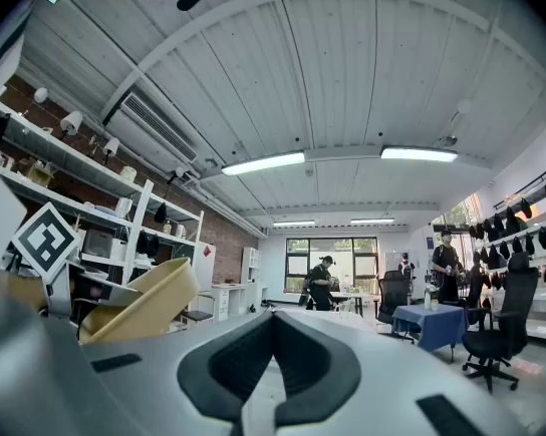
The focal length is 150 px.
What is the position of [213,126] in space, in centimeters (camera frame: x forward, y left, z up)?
(190.4, 81.8, 128.6)

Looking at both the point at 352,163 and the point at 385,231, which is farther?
the point at 385,231

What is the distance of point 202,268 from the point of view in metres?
2.371

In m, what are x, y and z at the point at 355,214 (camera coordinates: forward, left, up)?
(4.259, -2.490, 0.130)

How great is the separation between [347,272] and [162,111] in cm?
617.3

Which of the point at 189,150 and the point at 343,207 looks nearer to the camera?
the point at 189,150

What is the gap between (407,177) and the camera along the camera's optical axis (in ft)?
7.879

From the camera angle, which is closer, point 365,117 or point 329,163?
point 365,117

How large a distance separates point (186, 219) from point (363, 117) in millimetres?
2997

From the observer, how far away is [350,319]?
2.839ft

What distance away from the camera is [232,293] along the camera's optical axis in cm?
356.0

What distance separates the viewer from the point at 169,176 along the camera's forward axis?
2410mm

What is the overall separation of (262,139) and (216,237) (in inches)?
103.85

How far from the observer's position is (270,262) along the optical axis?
5597 millimetres

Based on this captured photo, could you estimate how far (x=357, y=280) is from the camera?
4670mm

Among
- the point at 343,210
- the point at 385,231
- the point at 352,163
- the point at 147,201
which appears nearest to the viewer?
the point at 147,201

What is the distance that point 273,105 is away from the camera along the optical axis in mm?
1621

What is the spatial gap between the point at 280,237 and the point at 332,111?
15.406 ft

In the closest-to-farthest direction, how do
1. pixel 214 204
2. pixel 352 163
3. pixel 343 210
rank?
pixel 352 163
pixel 214 204
pixel 343 210

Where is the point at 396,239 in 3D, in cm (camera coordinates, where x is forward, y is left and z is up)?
(452.2, -444.9, -64.9)

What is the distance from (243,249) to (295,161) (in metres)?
3.745

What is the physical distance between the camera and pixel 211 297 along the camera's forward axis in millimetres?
1955

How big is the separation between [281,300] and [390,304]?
3952 mm
